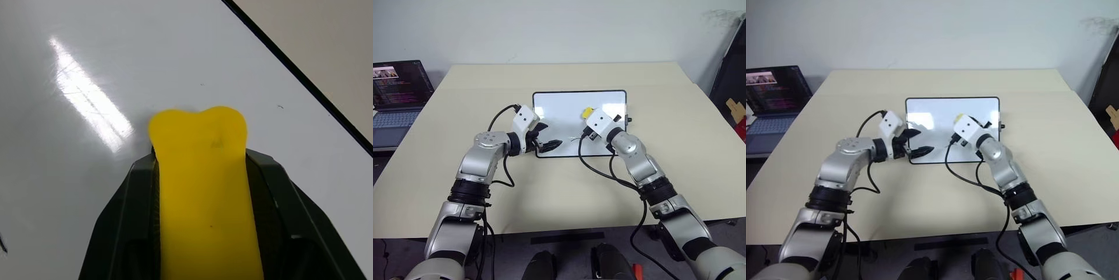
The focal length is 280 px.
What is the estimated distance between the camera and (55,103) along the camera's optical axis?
108 mm

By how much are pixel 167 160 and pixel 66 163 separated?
4.2 cm

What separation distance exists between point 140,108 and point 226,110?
0.04m

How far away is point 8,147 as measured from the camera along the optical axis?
0.327 feet

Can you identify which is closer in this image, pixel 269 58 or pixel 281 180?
pixel 281 180

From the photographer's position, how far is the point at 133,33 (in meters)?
0.12

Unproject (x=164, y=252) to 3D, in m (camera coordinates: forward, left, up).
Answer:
(0.074, 0.006, -0.030)

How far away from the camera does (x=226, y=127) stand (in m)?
0.10

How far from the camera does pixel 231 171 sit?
87mm

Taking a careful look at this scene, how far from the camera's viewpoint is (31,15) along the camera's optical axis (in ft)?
0.37

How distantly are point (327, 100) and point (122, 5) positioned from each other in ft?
0.33

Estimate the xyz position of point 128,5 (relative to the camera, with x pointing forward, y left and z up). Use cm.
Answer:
(12.3, 2.6, 6.1)

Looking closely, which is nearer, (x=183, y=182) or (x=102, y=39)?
(x=183, y=182)

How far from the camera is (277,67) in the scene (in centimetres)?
12.5

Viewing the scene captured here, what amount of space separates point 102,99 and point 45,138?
0.03 metres

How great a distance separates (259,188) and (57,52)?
0.10 metres

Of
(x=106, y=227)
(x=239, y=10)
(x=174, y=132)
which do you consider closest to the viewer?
(x=106, y=227)

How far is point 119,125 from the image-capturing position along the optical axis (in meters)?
0.11

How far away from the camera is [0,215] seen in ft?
0.31

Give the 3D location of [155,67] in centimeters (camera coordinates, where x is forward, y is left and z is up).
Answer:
(11.9, 1.4, 3.1)

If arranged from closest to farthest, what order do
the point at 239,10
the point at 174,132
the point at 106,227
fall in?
the point at 106,227, the point at 174,132, the point at 239,10

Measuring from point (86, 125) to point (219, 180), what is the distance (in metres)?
0.06
